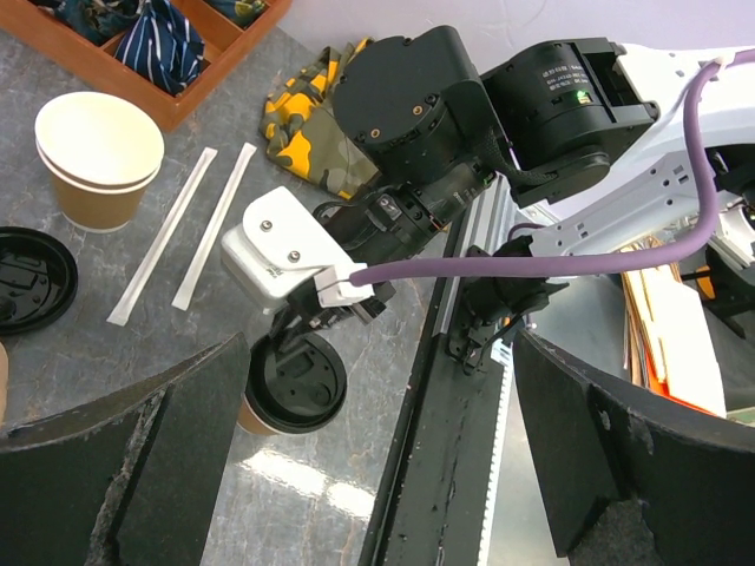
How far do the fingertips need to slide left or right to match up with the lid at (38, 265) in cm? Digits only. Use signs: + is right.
-29.2
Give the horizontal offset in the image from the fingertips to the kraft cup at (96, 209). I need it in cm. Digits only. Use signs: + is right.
-24.5
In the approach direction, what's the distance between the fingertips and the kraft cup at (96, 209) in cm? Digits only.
22.0
